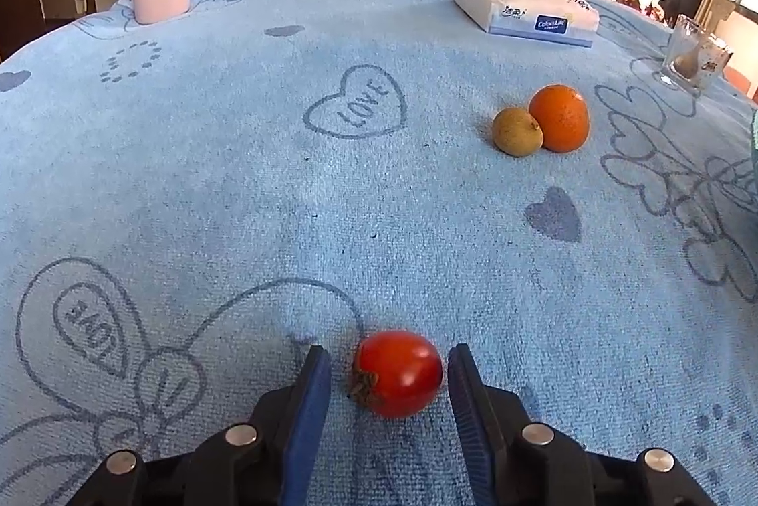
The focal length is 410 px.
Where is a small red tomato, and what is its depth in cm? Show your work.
Pixel: (394, 367)
Opposite edges: (353, 367), (441, 381)
Size in the image = √((441 - 353)² + (381 - 367)²) = 89 px
Actual size ≈ 2.6 cm
Depth = focal length · actual size / size in the image = 410 · 2.6 / 89 = 12.0 cm
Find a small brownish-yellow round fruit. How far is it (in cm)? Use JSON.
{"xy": [517, 134], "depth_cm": 20.2}
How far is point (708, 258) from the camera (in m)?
0.179
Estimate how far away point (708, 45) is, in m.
0.285
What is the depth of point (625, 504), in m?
0.061
